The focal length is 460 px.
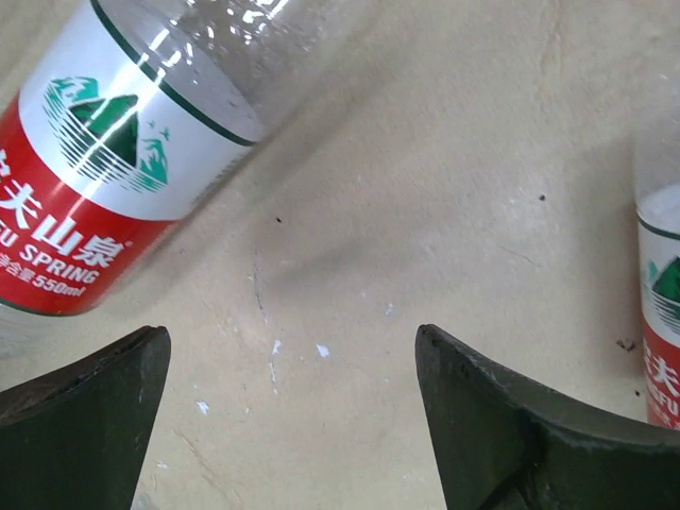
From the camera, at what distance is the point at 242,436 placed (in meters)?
0.234

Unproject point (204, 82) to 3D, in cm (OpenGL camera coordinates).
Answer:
(-3.9, 4.9, -12.8)

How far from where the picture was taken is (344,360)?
21.5 centimetres

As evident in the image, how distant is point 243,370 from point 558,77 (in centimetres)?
18.0

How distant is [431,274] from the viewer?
197mm

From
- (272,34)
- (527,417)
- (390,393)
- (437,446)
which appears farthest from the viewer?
(390,393)

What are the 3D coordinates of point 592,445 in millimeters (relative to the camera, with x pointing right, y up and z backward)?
(31, -24, -58)

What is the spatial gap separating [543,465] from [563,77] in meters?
0.145

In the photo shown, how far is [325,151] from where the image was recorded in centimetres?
18.0

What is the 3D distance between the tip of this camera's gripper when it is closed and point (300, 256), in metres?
0.055

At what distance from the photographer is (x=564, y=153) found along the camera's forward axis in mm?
177

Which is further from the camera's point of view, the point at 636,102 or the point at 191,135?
the point at 636,102

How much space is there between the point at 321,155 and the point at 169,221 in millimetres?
64

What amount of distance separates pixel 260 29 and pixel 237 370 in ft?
0.491

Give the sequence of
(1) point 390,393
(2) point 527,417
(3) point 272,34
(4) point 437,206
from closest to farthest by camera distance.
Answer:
1. (2) point 527,417
2. (3) point 272,34
3. (4) point 437,206
4. (1) point 390,393

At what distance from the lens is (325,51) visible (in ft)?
0.546

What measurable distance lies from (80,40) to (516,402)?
0.417 ft

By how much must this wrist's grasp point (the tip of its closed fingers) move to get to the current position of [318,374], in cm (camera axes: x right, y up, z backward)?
(0.5, -3.2, -7.1)

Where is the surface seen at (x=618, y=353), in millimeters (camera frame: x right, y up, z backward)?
(123, -44, -208)

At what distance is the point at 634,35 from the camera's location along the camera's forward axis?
0.532ft

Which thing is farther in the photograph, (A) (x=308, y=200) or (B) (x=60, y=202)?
(A) (x=308, y=200)

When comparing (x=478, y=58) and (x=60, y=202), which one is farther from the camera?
(x=478, y=58)

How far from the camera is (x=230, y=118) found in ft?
0.460

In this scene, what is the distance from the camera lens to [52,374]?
9.4 cm

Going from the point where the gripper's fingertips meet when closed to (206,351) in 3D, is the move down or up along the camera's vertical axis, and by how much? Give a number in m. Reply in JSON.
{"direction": "down", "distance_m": 0.021}

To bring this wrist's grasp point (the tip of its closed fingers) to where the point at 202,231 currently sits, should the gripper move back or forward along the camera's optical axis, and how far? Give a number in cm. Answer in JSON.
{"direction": "forward", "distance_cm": 4.6}

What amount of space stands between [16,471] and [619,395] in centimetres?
23.4
